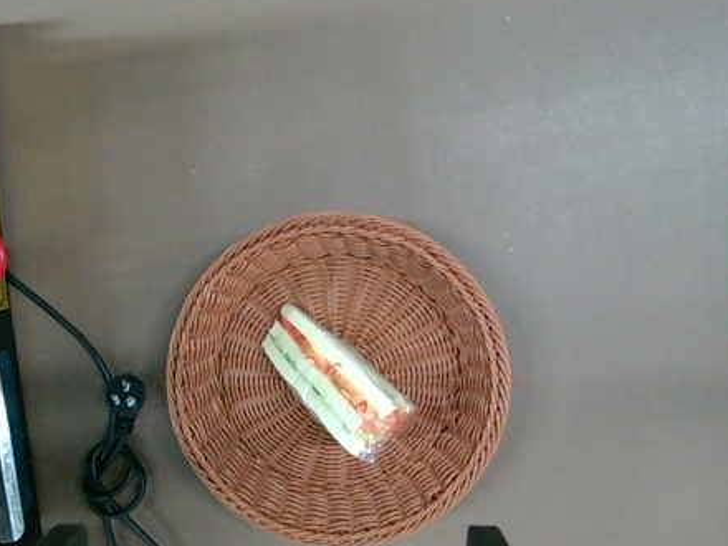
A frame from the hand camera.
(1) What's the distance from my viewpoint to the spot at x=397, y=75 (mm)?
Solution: 577 millimetres
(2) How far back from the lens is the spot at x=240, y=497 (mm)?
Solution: 552 millimetres
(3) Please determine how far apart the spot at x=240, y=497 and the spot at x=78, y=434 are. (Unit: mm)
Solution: 178 millimetres
